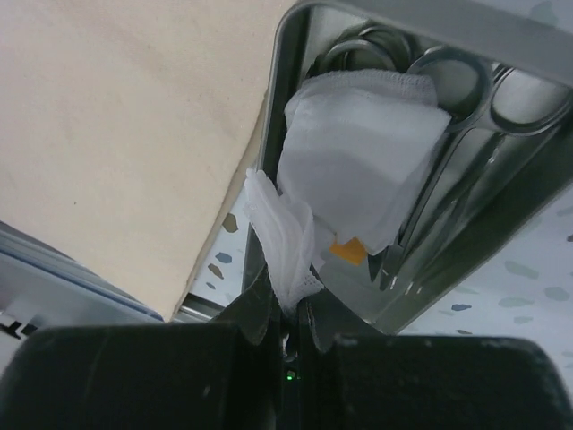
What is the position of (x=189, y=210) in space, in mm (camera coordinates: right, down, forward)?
(-63, -6, 214)

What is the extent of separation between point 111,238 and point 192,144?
0.17m

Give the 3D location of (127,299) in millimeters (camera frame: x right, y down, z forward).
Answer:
(-192, 91, 405)

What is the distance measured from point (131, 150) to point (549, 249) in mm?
206

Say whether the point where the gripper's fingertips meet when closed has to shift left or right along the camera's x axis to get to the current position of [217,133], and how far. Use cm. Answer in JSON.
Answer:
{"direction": "left", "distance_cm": 3.3}

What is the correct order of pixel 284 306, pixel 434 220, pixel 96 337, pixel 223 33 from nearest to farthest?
pixel 96 337, pixel 284 306, pixel 223 33, pixel 434 220

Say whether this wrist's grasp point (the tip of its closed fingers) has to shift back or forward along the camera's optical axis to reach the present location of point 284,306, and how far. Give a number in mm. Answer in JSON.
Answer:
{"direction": "back", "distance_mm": 59}

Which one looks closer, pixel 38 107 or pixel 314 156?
pixel 314 156

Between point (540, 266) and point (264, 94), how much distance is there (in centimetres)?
13.9

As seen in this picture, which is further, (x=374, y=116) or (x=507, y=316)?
(x=507, y=316)

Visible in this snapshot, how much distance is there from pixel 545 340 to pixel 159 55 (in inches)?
9.35

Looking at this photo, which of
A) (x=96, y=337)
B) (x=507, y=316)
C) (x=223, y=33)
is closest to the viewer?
(x=96, y=337)

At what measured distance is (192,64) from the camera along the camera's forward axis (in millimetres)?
134

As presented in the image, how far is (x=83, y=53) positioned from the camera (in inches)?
5.93

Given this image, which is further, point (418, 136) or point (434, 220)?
point (434, 220)

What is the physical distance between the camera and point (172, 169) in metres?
0.19

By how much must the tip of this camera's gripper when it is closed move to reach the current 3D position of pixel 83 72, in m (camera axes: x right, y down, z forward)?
(-0.095, -0.086, 0.010)

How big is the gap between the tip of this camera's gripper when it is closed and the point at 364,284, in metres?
0.08

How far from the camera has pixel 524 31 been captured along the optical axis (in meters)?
0.09

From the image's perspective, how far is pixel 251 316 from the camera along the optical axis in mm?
82

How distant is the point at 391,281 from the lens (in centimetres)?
19.8

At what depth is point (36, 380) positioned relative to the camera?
0.101 feet

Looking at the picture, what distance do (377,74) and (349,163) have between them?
29 millimetres

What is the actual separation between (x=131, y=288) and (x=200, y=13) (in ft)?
1.03

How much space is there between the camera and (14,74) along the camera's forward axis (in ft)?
0.59

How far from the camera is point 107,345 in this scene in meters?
0.03

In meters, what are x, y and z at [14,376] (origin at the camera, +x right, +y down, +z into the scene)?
(-0.025, 0.014, 0.031)
